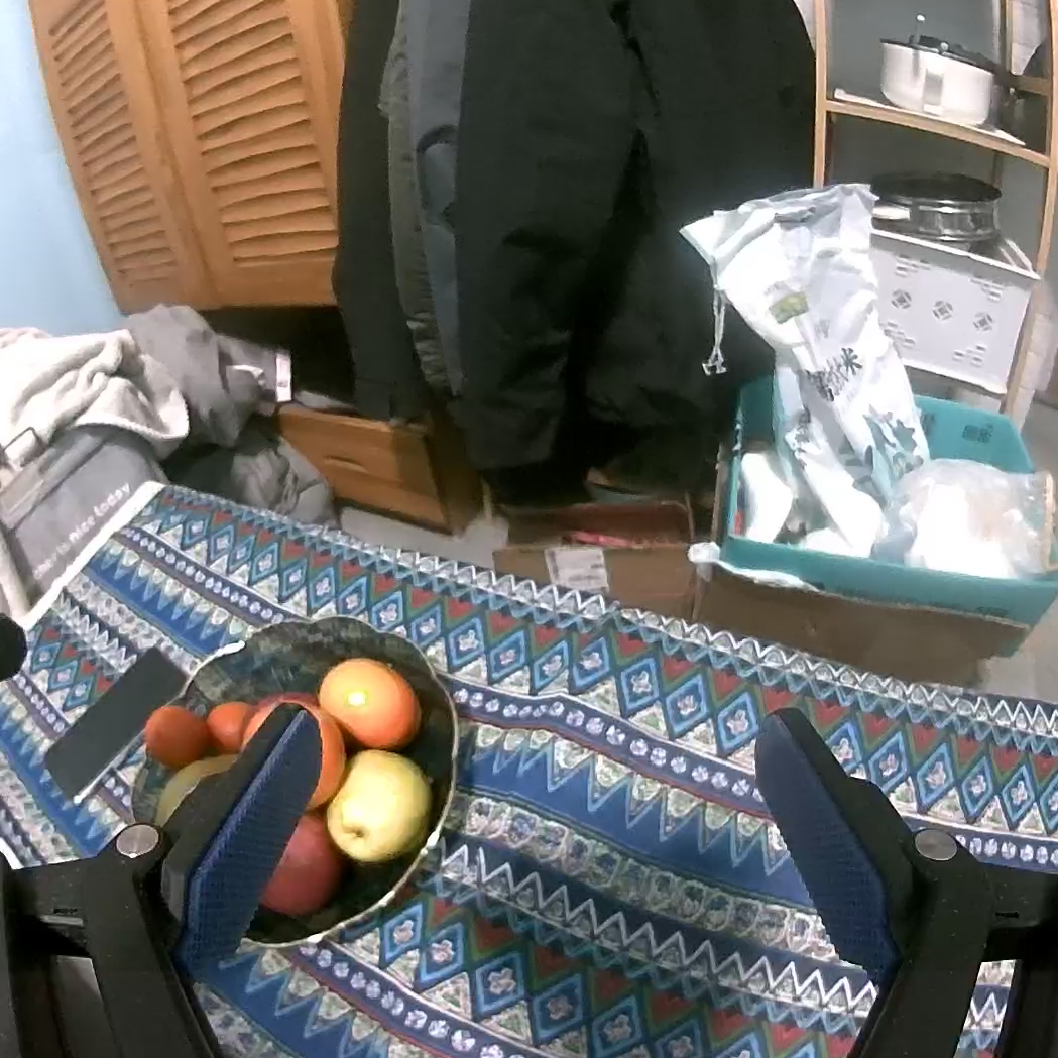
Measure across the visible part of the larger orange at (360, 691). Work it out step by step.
Actual size ≈ 6.9 cm
Endpoints: (334, 665), (410, 741)
Apparent size = sqrt((410 - 334)^2 + (741 - 665)^2) = 107 px
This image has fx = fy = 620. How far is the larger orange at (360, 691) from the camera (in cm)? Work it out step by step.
Distance from the camera = focal length * actual size / apparent size = 620 * 6.9 / 107 = 40.0 cm
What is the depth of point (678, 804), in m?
0.353
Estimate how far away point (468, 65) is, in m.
0.443
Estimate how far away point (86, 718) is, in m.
0.431
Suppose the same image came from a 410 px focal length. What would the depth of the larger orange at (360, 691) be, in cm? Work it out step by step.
Distance from the camera = focal length * actual size / apparent size = 410 * 6.9 / 107 = 26.4 cm
